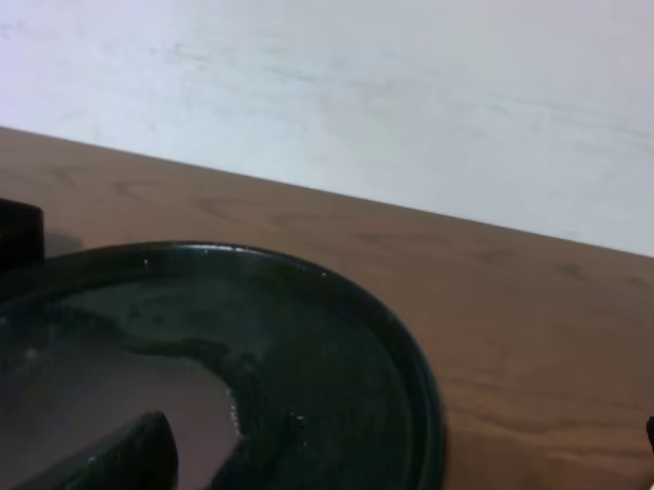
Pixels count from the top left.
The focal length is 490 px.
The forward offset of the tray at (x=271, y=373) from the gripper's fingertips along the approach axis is 201 millimetres.
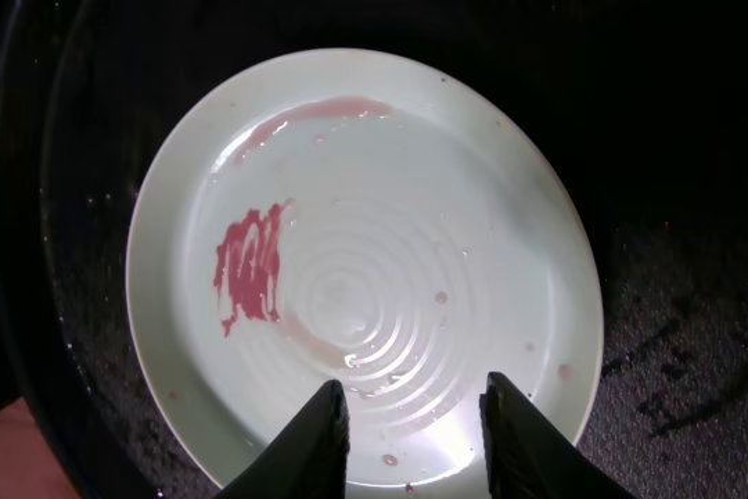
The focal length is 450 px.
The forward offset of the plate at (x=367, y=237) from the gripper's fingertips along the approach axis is 85 millimetres.
